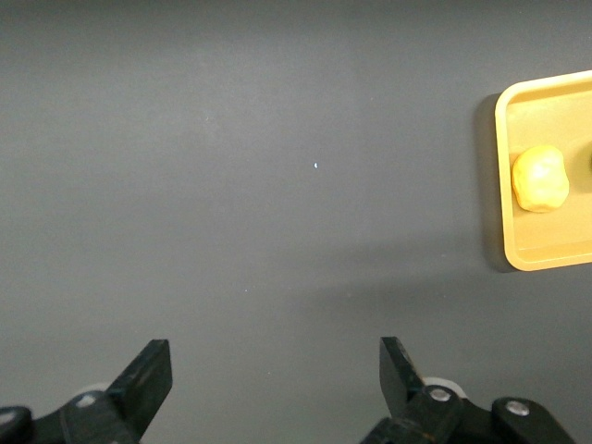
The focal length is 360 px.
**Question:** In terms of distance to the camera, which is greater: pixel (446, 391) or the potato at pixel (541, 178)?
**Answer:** The potato at pixel (541, 178).

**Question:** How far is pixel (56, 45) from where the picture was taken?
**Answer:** ~0.506 m.

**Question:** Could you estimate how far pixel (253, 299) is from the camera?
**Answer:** ~0.556 m.

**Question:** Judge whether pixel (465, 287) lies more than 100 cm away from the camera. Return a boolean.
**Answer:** False

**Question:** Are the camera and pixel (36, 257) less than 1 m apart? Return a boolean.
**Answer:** True

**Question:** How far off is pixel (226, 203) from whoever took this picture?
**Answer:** ~0.534 m.

